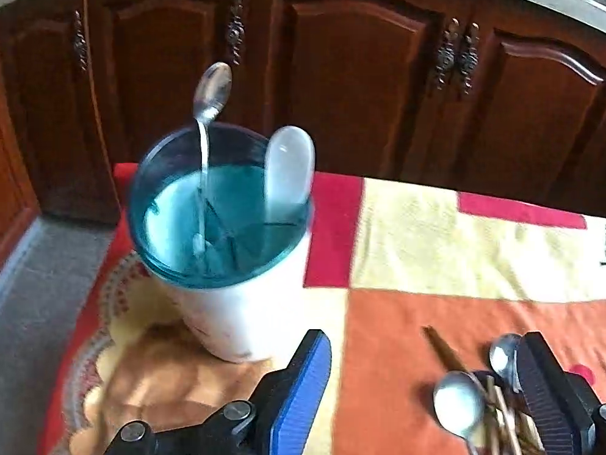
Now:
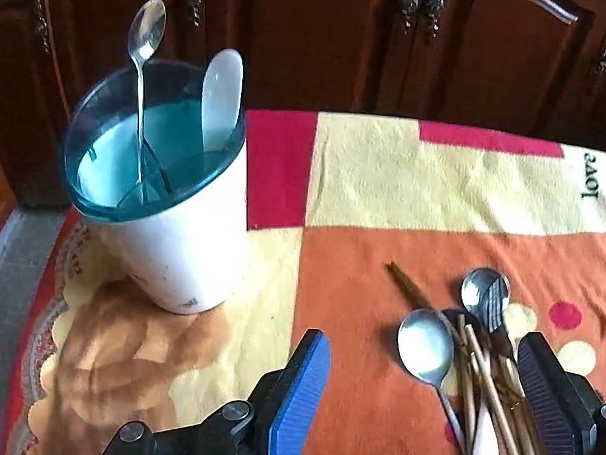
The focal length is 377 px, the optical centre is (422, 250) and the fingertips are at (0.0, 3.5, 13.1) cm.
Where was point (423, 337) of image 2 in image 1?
[456, 396]
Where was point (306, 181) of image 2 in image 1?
[352, 245]
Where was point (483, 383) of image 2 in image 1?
[507, 437]
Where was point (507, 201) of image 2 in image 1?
[534, 270]
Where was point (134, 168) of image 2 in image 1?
[192, 225]
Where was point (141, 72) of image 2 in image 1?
[206, 134]
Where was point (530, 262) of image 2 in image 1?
[552, 328]
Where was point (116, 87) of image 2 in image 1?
[180, 143]
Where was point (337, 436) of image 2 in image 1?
out of view
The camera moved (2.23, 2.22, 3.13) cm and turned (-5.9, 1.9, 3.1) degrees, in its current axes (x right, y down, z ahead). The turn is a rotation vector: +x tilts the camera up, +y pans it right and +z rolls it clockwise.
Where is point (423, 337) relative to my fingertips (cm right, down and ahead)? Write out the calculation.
In image 1: (456, 396)
Lens distortion: too large to triangulate
Depth by eye: about 25.5 cm
Right of the camera = (x - centre x) * depth / focal length = (423 - 422) * 25.5 / 377 = 0.1 cm
Down from the camera = (y - centre y) * depth / focal length = (337 - 250) * 25.5 / 377 = 5.9 cm
Offset = (right, down, depth) - fingertips = (0.1, 5.9, 25.5) - (0.0, 3.5, 13.1) = (0.1, 2.4, 12.4) cm
Between the fingers? no
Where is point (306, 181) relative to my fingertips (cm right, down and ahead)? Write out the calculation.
In image 1: (352, 245)
Lens distortion: too large to triangulate
Depth by eye: about 30.5 cm
Right of the camera: about -9.8 cm
Down from the camera: about -5.8 cm
Offset = (right, down, depth) - fingertips = (-9.8, -5.8, 30.5) - (0.0, 3.5, 13.1) = (-9.8, -9.3, 17.4) cm
Between the fingers? no
